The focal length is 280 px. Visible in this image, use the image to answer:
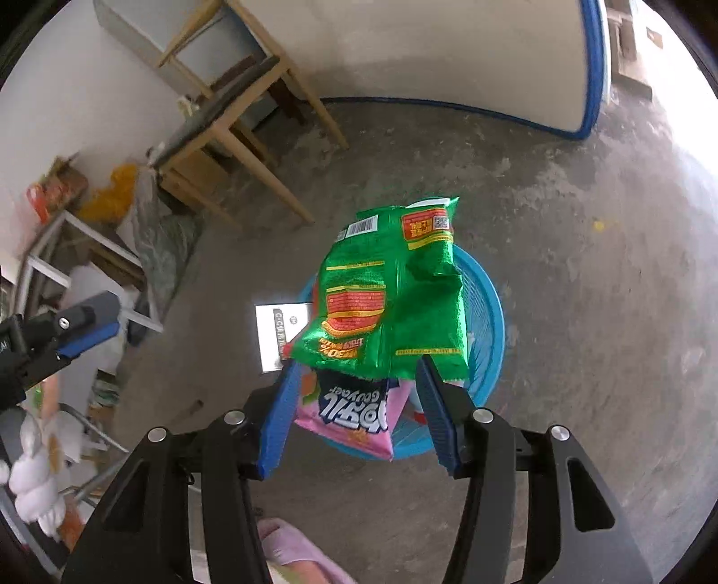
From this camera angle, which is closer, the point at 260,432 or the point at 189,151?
the point at 260,432

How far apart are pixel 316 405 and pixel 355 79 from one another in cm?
112.7

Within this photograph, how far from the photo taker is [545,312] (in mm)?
389

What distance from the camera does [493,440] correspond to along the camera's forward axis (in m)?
0.063

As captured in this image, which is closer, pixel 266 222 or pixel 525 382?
pixel 525 382

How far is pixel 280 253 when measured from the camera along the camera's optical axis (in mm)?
761

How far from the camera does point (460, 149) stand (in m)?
0.614

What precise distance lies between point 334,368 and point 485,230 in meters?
0.421

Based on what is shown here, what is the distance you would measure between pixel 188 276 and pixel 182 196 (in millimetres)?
482

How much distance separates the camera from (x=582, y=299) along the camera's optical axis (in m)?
0.361

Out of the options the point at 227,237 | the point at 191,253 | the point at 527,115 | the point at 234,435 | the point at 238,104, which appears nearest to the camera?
the point at 234,435

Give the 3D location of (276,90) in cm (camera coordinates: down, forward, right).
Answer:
(-94.3, 96.3, -36.4)

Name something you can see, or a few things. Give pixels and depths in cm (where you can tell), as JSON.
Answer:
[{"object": "round blue basket", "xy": [487, 315], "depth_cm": 24.3}, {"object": "pink slipper", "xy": [292, 553]}, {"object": "green snack bag", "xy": [395, 292], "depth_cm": 27.7}, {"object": "silver wrapper", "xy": [276, 333], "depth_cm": 29.7}, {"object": "wooden chair", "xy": [225, 126], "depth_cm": 45.4}]

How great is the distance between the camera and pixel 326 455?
18.52 inches

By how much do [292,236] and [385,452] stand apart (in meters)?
0.662

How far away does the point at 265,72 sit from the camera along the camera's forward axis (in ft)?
1.605

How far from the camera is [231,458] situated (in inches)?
2.40

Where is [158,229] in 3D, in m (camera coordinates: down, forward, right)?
(-0.309, 1.003, -0.904)
